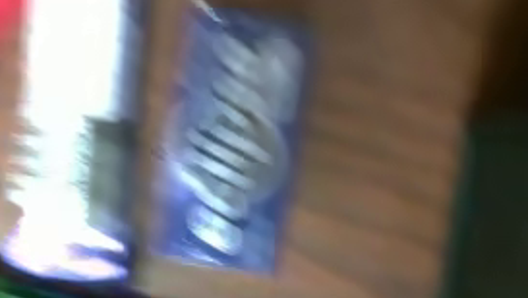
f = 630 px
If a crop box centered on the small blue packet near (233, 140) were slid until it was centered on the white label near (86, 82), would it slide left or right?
left
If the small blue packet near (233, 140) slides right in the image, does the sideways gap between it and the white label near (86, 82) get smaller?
no
